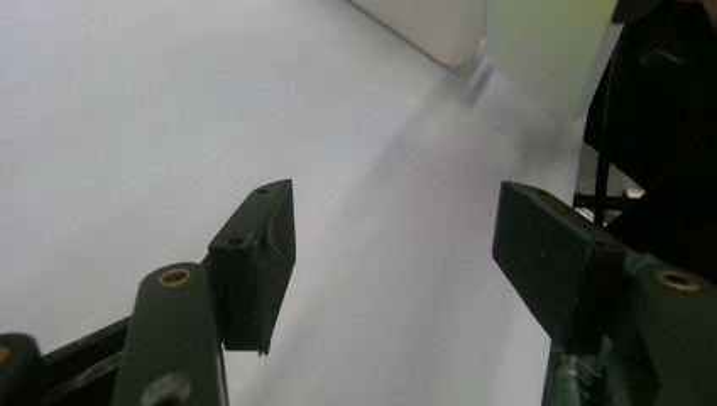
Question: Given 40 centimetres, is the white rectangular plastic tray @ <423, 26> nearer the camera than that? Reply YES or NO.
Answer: YES.

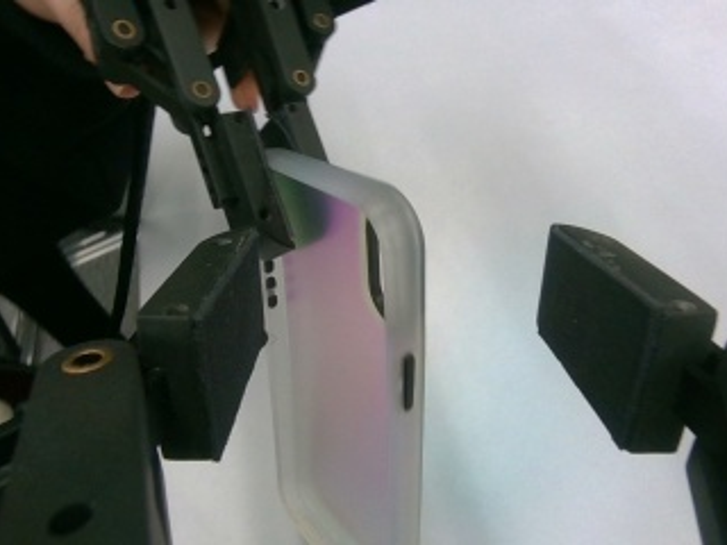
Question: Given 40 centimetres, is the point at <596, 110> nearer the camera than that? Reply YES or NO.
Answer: YES.

